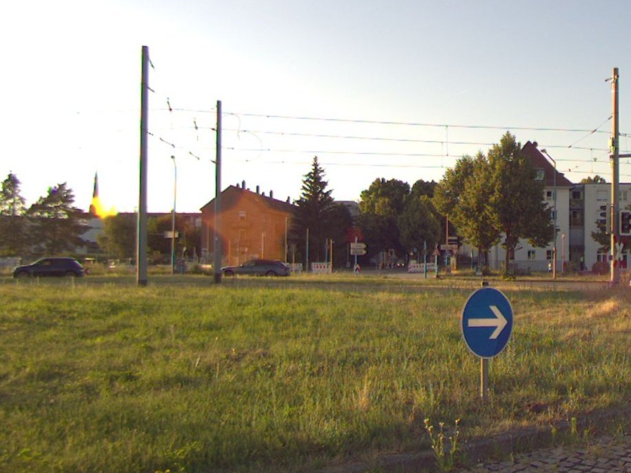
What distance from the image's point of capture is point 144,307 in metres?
13.0

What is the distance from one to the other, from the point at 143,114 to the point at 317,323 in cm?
1845

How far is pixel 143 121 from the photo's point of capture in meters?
26.7

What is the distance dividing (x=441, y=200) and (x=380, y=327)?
199 ft

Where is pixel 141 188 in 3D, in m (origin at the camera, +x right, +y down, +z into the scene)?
(-6.09, -1.66, 26.48)

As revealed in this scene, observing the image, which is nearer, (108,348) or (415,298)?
(108,348)

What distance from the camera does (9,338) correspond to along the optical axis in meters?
9.41

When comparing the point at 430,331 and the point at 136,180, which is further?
the point at 136,180

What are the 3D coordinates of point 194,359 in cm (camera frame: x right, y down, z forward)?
(-121, 123, 746)

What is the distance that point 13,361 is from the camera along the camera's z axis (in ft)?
24.9

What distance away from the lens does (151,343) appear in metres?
8.74

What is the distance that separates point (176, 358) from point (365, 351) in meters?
2.03

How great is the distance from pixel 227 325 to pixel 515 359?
15.3ft

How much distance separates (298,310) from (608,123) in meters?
18.9

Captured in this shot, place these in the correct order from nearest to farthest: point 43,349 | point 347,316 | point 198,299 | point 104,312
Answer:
point 43,349, point 347,316, point 104,312, point 198,299

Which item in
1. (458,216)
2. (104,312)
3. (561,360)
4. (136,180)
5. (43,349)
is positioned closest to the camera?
(561,360)

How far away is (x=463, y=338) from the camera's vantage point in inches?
220

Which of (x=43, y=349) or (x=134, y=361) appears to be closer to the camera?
(x=134, y=361)

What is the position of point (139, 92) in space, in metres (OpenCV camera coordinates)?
(-6.15, -4.98, 26.50)

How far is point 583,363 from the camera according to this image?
270 inches

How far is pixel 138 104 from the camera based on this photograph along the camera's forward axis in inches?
1042

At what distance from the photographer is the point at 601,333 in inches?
373

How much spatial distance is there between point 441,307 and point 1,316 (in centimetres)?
756
